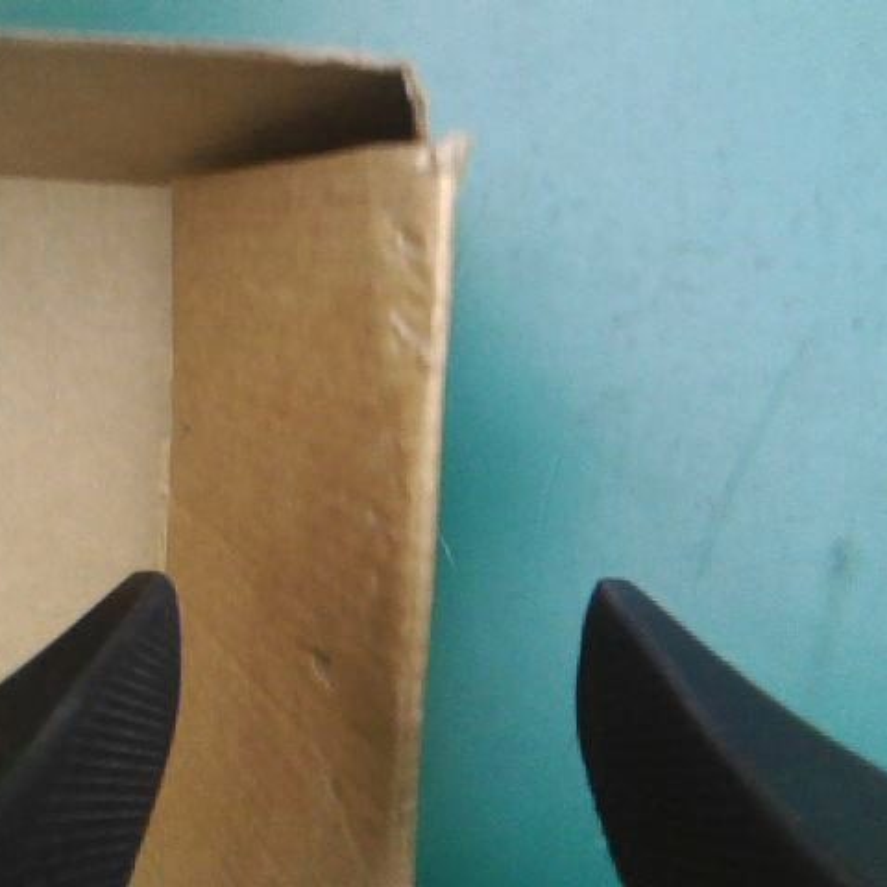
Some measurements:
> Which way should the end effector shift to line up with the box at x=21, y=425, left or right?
From what I can see, left.
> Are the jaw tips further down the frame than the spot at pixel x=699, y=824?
No.
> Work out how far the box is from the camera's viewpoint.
23.0 cm or so.
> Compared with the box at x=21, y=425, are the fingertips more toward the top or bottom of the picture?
The fingertips are nearer the bottom of the picture than the box at x=21, y=425.
